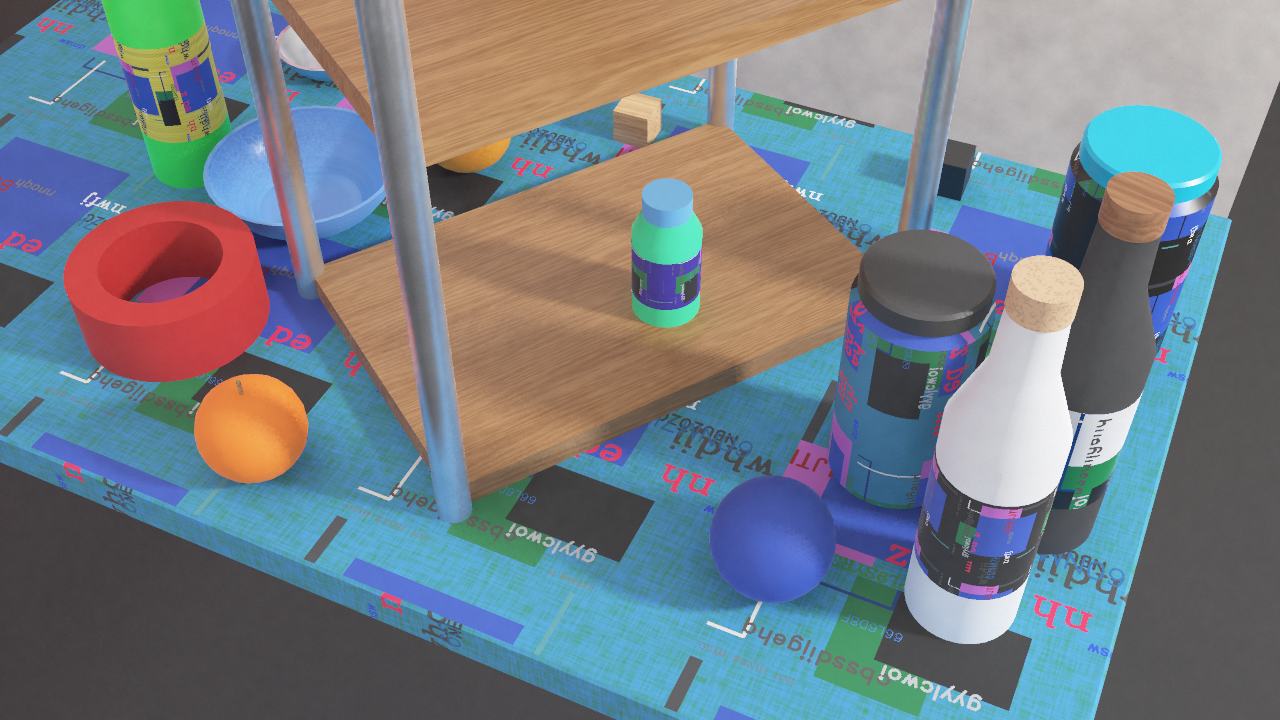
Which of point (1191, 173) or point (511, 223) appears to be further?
point (511, 223)

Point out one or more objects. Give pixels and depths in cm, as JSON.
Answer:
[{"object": "bottle", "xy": [666, 255], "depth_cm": 84.8}, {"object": "block", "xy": [637, 120], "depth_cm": 102.9}]

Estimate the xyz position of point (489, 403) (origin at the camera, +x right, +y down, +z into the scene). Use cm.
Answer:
(-8.9, 2.6, 84.6)

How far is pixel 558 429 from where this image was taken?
0.832 m

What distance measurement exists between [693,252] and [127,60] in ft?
1.316

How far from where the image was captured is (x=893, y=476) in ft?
2.579

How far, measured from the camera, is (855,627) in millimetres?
758

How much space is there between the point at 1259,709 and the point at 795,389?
3.051ft

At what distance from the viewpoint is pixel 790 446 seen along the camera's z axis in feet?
2.774

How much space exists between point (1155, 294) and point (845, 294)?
0.611ft

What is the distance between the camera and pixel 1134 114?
82.1 cm

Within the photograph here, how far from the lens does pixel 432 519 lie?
808mm

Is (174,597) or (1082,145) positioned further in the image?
(174,597)

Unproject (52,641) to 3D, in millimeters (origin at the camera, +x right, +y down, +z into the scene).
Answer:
(-649, 311, 1587)

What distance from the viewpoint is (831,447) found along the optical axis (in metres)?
0.818

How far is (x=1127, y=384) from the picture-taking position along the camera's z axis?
695mm

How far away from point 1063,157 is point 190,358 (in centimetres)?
81.6
